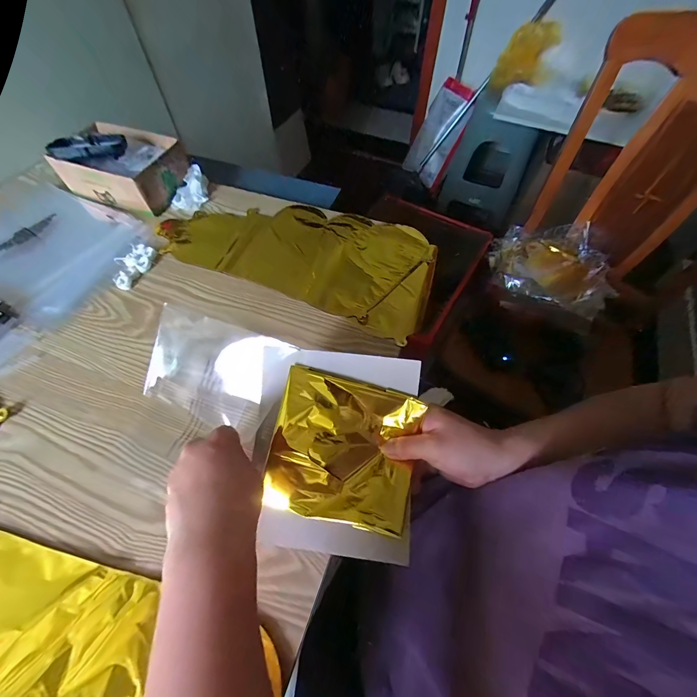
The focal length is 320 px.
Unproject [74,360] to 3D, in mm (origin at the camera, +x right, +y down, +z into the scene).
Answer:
(-351, 16, 404)

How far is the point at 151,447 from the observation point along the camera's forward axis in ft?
1.139

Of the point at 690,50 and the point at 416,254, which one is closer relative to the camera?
the point at 416,254

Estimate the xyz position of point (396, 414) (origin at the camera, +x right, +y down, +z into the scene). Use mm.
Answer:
(49, 67, 324)

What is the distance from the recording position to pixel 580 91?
1391 millimetres

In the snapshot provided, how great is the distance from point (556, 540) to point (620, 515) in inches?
1.60

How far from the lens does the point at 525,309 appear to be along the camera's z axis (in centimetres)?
76.0

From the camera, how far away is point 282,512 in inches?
11.94

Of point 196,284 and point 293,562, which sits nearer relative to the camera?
point 293,562

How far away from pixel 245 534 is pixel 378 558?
0.125 meters

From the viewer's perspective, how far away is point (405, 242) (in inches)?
20.04

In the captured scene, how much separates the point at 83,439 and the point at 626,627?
47.8 cm

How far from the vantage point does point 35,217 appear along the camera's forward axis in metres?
0.543

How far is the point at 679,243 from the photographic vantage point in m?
0.714

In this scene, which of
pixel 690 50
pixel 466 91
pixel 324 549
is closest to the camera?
pixel 324 549

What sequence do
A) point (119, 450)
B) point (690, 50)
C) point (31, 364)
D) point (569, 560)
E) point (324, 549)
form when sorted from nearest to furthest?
point (569, 560)
point (324, 549)
point (119, 450)
point (31, 364)
point (690, 50)

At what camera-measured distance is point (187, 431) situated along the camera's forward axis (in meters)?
0.347

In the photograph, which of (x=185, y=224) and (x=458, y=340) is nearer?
(x=185, y=224)

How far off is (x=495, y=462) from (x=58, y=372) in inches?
20.13

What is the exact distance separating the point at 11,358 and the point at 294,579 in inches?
17.47

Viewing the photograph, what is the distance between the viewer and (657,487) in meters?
0.179

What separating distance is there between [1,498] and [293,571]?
0.307 meters

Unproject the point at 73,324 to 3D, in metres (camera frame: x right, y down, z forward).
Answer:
(-0.378, -0.033, 0.435)
